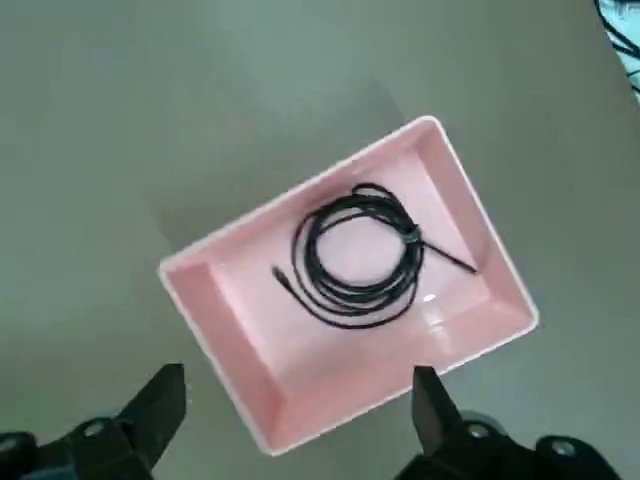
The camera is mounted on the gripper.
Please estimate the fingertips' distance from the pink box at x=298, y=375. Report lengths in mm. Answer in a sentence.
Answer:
Measured from the fingertips, the pink box at x=298, y=375 is 384 millimetres away.
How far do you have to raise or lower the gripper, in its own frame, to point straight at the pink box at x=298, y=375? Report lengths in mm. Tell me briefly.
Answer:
It's 168 millimetres down in the gripper's frame.
